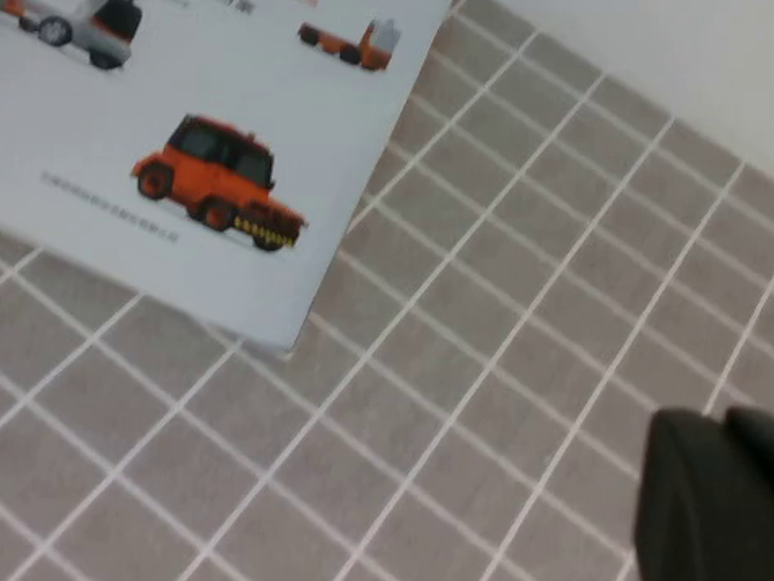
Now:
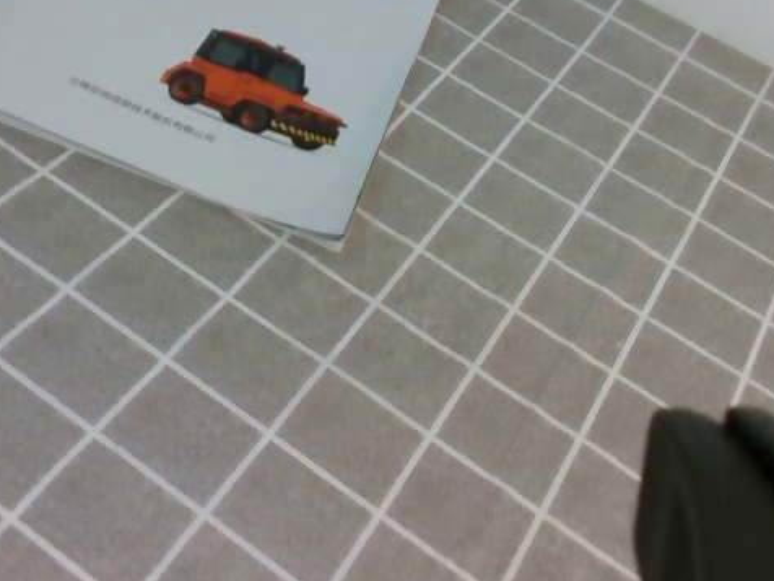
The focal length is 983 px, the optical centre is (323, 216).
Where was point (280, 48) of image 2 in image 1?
[251, 135]
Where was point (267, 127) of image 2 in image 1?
[230, 225]
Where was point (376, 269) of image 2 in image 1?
[323, 378]
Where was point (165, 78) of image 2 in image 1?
[135, 172]
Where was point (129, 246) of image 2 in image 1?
[88, 353]
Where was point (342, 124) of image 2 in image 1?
[303, 223]
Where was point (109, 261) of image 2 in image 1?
[68, 369]
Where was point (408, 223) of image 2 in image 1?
[359, 329]
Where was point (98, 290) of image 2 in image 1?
[55, 400]
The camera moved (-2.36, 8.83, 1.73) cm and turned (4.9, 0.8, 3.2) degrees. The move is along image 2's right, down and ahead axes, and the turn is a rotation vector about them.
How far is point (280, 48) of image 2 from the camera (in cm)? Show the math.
Same point in image 1: (251, 135)
Lens distortion: small
Without the rotation = (251, 135) rotated by (-4.9, -0.8, -3.2) degrees = (235, 224)
Disparity in y = 224 - 48 = 176 px
Pixels from centre = 224 - 216 = 8 px
Depth = (focal length * move down - pixels from centre * move ahead) / disparity = (983 * 8.83 - 8 * 1.73) / 176 = (8679.89 - 13.84) / 176 = 8666.05 / 176 = 49.2 cm
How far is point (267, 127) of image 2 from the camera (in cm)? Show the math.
Same point in image 1: (230, 225)
Lens distortion: small
Without the rotation = (230, 225) rotated by (-4.9, -0.8, -3.2) degrees = (219, 315)
Disparity in y = 315 - 127 = 188 px
Pixels from centre = 315 - 216 = 99 px
Depth = (focal length * move down - pixels from centre * move ahead) / disparity = (983 * 8.83 - 99 * 1.73) / 188 = (8679.89 - 171.27) / 188 = 8508.62 / 188 = 45.3 cm
